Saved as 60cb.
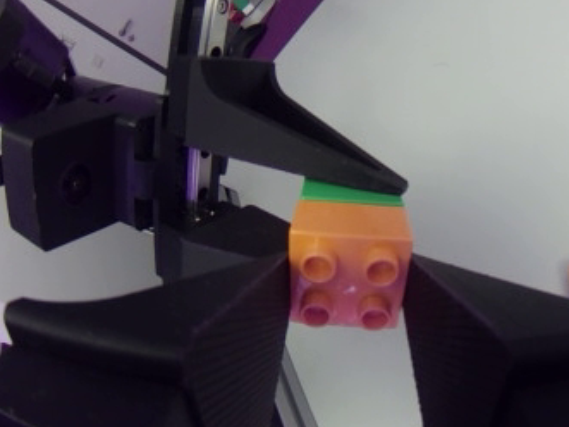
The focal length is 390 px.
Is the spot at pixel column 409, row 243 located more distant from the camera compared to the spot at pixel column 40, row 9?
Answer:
No
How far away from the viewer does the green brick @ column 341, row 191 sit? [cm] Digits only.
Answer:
12.0
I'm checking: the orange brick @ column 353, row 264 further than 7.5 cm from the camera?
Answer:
Yes
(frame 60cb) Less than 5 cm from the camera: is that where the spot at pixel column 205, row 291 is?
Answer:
No
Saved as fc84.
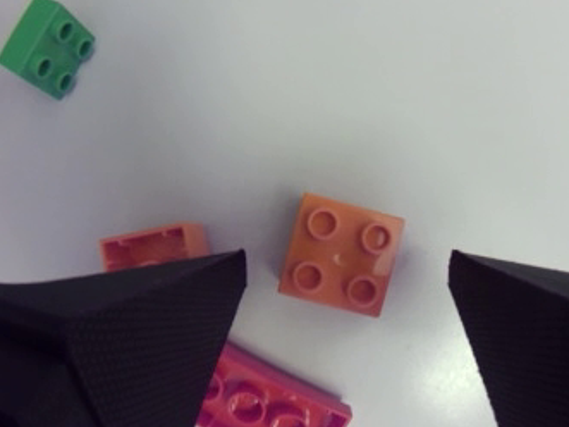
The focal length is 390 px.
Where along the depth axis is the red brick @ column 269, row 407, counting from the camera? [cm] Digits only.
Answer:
12.4
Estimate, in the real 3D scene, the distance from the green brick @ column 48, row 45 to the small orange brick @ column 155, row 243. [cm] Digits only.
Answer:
8.7
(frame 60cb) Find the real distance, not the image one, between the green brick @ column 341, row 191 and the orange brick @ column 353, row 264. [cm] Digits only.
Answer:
2.9
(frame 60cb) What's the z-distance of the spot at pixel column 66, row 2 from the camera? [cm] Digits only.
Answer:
230.5
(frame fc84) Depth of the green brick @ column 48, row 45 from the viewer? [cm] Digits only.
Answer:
12.1
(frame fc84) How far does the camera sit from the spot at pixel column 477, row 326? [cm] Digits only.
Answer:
9.3
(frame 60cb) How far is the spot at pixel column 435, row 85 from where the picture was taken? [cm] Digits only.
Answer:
35.1
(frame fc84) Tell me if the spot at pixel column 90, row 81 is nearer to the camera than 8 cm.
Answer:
No
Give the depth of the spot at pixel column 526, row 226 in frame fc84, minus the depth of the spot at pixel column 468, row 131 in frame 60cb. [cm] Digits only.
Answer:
-17.7
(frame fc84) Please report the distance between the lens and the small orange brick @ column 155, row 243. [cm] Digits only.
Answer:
11.9
